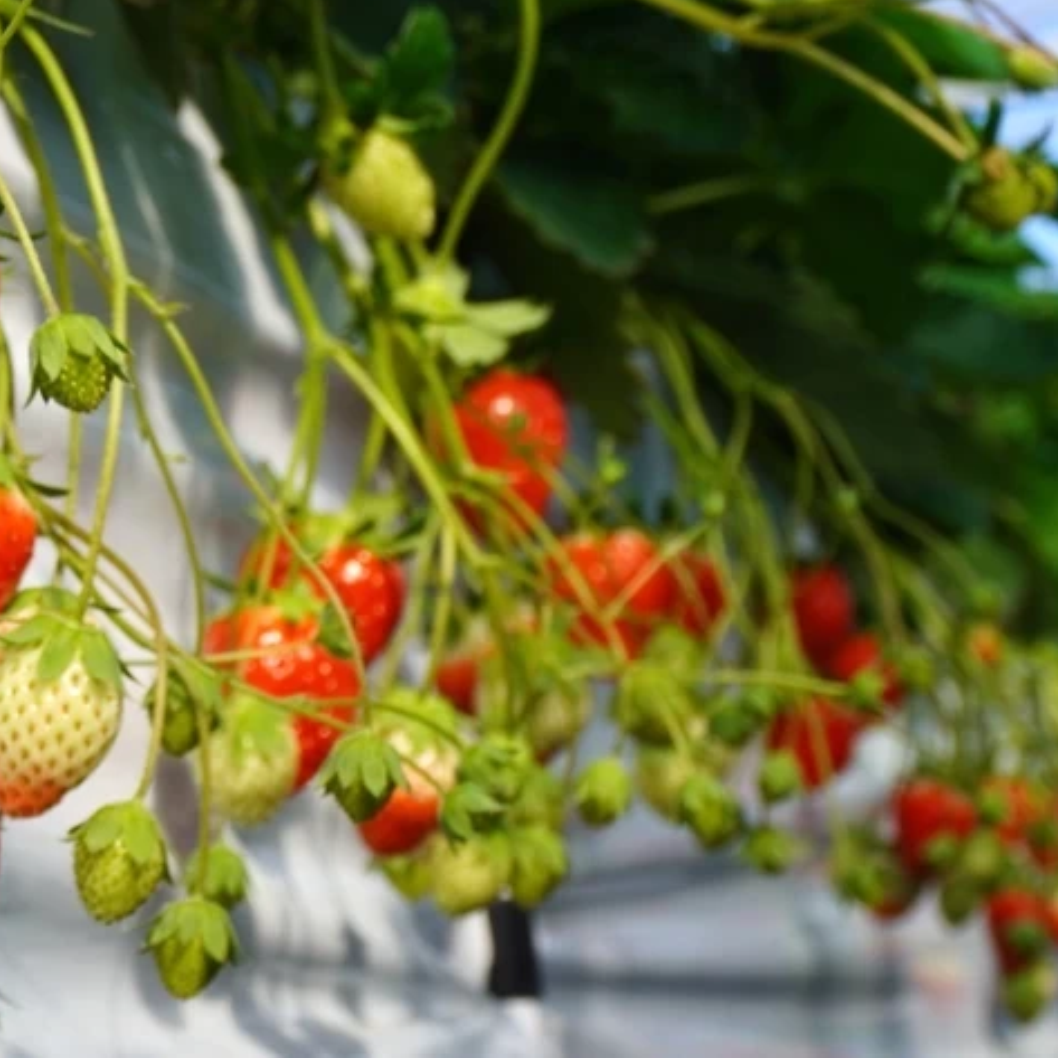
Q1. Can you estimate how wide the green stem at pixel column 110, row 258 actually is? Roughly is fine. Tell me briefly.
A1. Close to 3 mm.

Q2. How far is the green stem at pixel column 110, row 258 from me, looking through this camera? Roughly is fine. Tell me briefly.
A2. Close to 488 mm.

